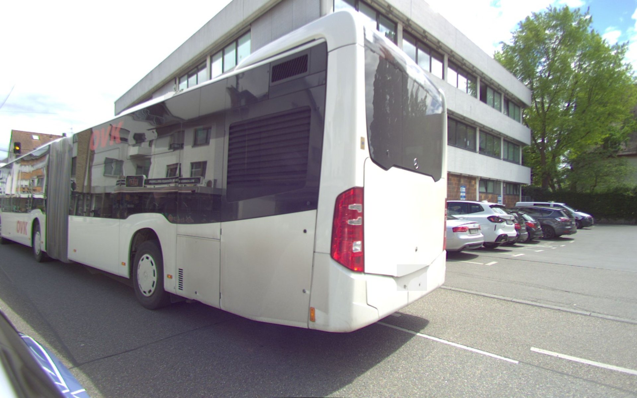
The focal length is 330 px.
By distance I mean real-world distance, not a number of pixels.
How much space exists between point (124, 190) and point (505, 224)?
33.1ft

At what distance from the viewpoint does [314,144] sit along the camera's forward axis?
9.43 ft

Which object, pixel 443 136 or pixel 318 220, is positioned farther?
pixel 318 220

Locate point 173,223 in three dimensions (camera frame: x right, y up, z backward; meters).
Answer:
(-1.74, -0.30, -4.11)

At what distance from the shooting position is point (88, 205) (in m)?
5.97

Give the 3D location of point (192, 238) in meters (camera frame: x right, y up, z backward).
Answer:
(-1.74, -0.58, -4.77)

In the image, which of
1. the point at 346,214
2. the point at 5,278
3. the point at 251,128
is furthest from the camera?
the point at 5,278

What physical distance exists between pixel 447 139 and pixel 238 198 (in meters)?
3.03

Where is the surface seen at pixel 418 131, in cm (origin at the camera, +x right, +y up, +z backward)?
(72, 44, -225)

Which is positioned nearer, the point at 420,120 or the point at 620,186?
the point at 420,120

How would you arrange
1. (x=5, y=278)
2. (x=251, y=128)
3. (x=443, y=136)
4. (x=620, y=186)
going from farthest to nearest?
1. (x=620, y=186)
2. (x=5, y=278)
3. (x=251, y=128)
4. (x=443, y=136)

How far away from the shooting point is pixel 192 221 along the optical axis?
3.85 metres

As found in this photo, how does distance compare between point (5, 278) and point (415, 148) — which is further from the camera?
point (5, 278)

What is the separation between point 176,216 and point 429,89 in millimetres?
3201

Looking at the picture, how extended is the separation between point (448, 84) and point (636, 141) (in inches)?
2380

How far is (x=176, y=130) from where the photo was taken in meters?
4.13

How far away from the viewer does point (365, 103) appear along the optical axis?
263 centimetres

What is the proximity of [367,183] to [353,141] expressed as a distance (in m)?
0.39

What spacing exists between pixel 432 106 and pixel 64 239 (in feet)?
25.2

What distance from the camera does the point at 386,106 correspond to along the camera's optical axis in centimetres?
253

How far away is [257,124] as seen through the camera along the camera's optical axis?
5.54 metres

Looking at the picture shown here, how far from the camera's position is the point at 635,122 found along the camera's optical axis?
4203 cm

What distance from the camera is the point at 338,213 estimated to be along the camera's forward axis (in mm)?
2619
